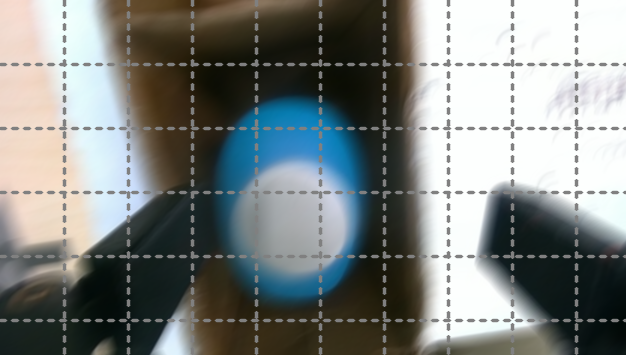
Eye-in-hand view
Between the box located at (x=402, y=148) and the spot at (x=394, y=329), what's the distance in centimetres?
8.7 cm
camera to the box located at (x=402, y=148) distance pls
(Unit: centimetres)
13.1 cm
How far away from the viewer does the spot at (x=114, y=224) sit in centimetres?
30.7 cm
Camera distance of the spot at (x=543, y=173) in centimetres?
31.1 cm
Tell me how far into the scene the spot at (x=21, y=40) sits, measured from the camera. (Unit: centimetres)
26.9 cm
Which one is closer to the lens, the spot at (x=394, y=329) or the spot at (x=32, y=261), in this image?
the spot at (x=394, y=329)
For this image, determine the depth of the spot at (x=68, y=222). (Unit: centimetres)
30.9 cm
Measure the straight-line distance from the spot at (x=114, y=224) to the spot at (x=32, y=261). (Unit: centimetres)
9.6 cm
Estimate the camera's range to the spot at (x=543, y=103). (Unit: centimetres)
29.8 cm
